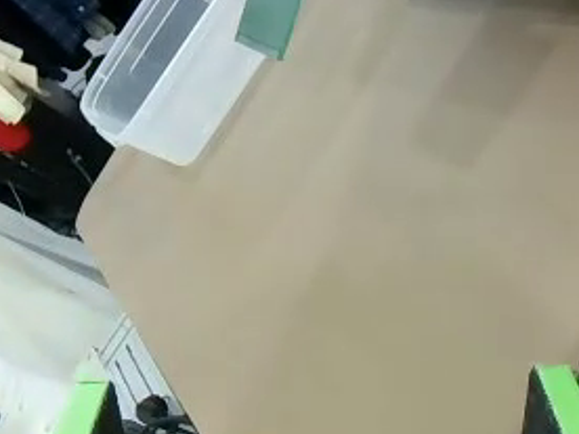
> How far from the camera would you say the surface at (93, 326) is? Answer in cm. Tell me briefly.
Maybe 211.9 centimetres.
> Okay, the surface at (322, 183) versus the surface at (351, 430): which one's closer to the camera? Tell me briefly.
Should be the surface at (351, 430).
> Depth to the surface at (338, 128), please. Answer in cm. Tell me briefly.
70.9 centimetres, roughly.
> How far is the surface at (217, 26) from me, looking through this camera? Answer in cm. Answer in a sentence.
It's roughly 80.4 centimetres from the lens.
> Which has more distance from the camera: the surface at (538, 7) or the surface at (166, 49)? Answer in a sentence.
The surface at (166, 49) is deeper.
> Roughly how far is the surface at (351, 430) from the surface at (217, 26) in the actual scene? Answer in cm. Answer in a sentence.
It comes to 46.5 centimetres.
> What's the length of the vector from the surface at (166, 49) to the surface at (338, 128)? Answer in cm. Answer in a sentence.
I'd say 36.9 centimetres.
